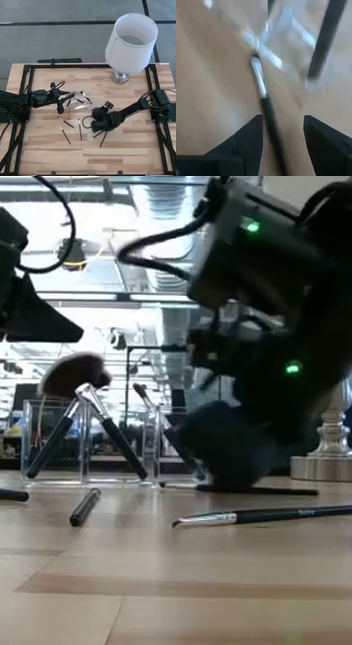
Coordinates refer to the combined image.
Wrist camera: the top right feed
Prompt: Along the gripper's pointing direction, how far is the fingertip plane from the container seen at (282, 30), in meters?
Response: Roughly 0.070 m

